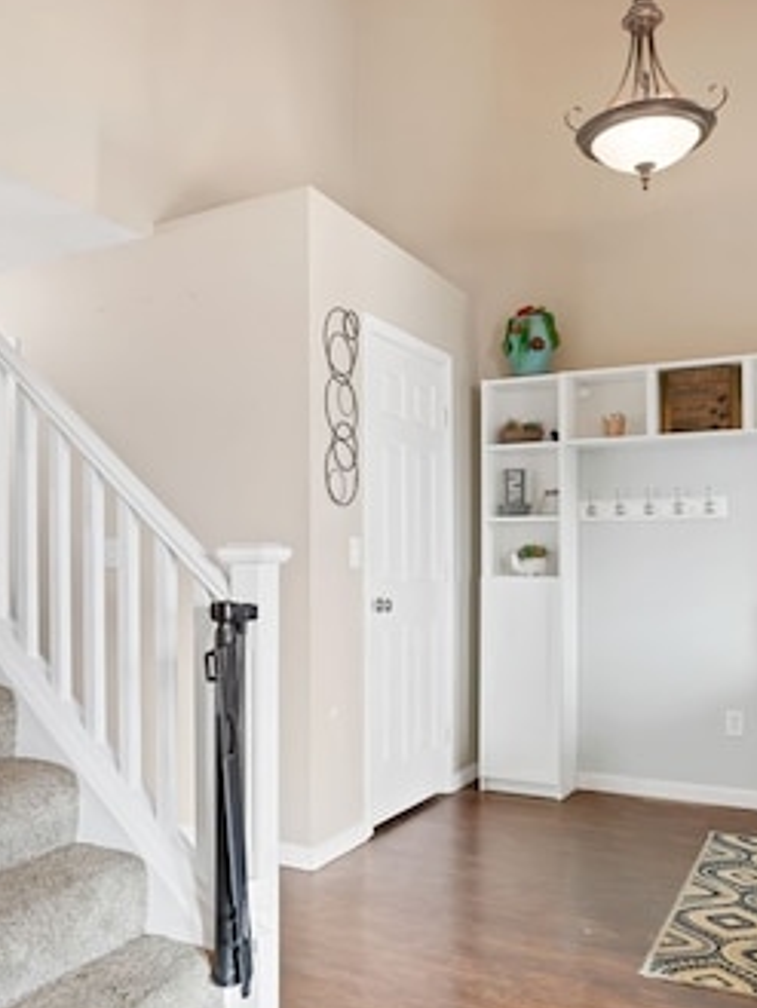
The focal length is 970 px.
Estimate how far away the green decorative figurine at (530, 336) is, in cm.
495.3
